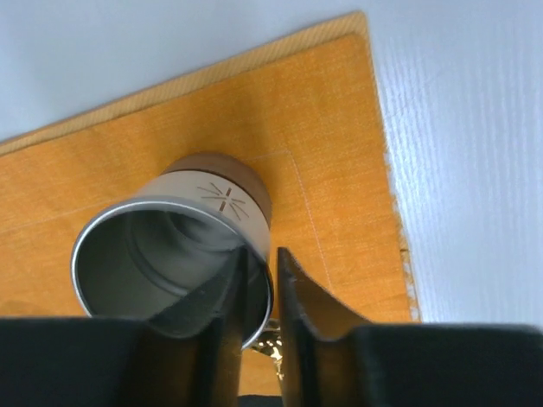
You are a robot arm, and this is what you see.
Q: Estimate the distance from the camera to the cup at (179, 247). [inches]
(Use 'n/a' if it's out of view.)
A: around 7.6 inches
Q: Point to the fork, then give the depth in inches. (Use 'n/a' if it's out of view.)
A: n/a
